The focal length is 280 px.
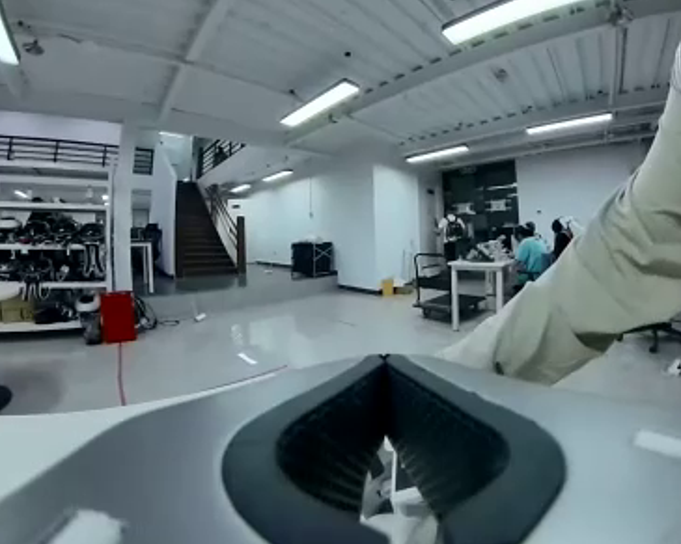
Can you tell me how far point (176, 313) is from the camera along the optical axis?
138.92 inches

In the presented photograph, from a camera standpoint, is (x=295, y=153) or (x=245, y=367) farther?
(x=295, y=153)

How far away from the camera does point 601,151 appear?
2957 mm

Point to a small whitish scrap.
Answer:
[396,505]

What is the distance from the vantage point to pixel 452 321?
2.911 metres

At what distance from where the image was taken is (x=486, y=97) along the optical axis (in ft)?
9.167

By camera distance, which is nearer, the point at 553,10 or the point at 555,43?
the point at 553,10

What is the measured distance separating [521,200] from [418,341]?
302.4 centimetres

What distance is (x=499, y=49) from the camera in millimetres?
1752

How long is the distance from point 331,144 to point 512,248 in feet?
11.029

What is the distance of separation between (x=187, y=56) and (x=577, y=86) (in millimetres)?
4230

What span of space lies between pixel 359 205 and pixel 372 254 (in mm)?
852

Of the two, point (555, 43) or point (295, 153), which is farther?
point (295, 153)

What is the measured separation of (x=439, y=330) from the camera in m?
2.922

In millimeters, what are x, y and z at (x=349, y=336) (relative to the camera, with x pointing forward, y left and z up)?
(2999, -90, -683)

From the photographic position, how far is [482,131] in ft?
11.513

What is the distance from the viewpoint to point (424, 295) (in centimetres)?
384.9

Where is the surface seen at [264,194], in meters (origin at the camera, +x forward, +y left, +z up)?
(5.297, 1.502, 1.456)
